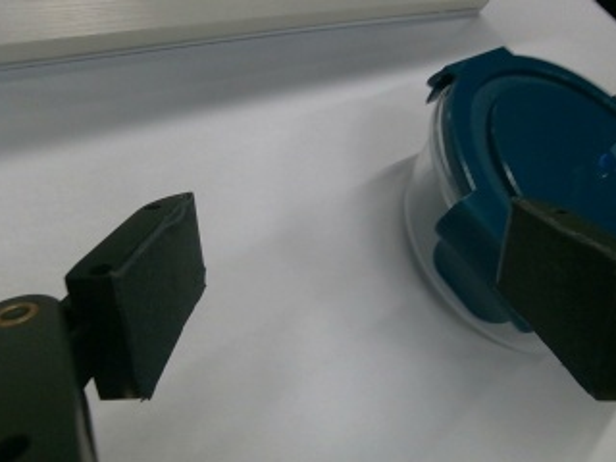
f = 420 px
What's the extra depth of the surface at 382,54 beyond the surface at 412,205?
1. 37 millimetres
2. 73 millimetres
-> 2. 73 millimetres
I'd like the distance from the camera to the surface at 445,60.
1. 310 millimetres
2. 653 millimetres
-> 1. 310 millimetres
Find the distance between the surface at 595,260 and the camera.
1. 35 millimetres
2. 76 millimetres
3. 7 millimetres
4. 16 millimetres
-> 2. 76 millimetres
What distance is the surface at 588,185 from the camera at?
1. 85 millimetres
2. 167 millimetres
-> 2. 167 millimetres
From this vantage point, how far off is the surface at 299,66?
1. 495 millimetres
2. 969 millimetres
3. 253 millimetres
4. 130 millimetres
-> 3. 253 millimetres
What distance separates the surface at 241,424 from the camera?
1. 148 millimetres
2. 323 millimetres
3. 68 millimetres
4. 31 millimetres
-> 1. 148 millimetres
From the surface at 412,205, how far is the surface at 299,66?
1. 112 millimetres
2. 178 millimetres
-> 1. 112 millimetres
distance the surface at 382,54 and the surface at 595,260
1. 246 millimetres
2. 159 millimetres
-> 1. 246 millimetres
